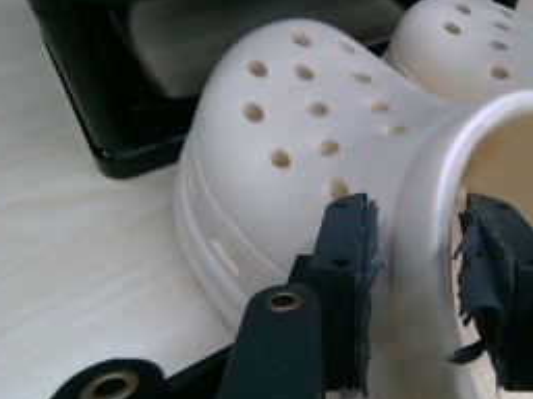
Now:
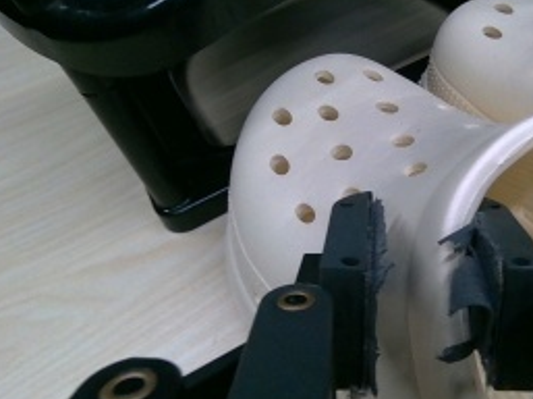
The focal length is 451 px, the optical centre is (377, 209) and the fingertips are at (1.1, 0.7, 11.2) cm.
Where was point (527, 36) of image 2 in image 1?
[482, 37]
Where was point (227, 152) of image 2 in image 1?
[174, 103]
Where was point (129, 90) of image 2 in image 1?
[87, 17]
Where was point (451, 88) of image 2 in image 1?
[409, 74]
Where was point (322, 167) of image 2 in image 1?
[298, 119]
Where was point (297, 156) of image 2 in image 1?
[272, 107]
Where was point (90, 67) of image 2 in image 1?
out of view
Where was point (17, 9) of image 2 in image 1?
out of view
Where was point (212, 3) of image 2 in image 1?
out of view
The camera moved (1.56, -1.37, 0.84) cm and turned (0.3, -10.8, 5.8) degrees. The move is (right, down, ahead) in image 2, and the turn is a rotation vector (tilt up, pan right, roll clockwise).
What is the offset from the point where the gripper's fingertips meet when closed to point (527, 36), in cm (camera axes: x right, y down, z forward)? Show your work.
Same point in image 1: (482, 37)
Lens distortion: small
Without the rotation = (482, 37) rotated by (-0.3, 10.8, -5.8) degrees = (557, 15)
Shift in x = 557 − 527 = 30 px
Pixels from centre = 557 − 377 = 180 px
Depth = (focal length × move right − pixels from centre × move ahead) / shift = (451 × 1.56 − 180 × 0.84) / 30 = (703.56 − 151.2) / 30 = 552.36 / 30 = 18.4 cm
Right of the camera = (x − centre x) × depth / focal length = (527 − 377) × 18.4 / 451 = 6.1 cm
Down from the camera = (y − centre y) × depth / focal length = (36 − 209) × 18.4 / 451 = -7.1 cm
From the fingertips = (right, down, depth) − fingertips = (6.1, -7.1, 18.4) − (1.1, 0.7, 11.2) = (5.0, -7.8, 7.2) cm
Between the fingers? no
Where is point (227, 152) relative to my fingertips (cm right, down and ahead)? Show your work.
Same point in image 1: (174, 103)
Lens distortion: small
Without the rotation = (174, 103) rotated by (-0.3, 10.8, -5.8) degrees = (261, 128)
Shift in x = 261 − 227 = 34 px
Pixels from centre = 261 − 377 = -116 px
Depth = (focal length × move right − pixels from centre × move ahead) / shift = (451 × 1.56 − (-116) × 0.84) / 34 = (703.56 − (-97.44)) / 34 = 801 / 34 = 23.6 cm
Right of the camera = (x − centre x) × depth / focal length = (227 − 377) × 23.6 / 451 = -7.8 cm
Down from the camera = (y − centre y) × depth / focal length = (152 − 209) × 23.6 / 451 = -3.0 cm
From the fingertips = (right, down, depth) − fingertips = (-7.8, -3.0, 23.6) − (1.1, 0.7, 11.2) = (-8.9, -3.7, 12.4) cm
Between the fingers? no
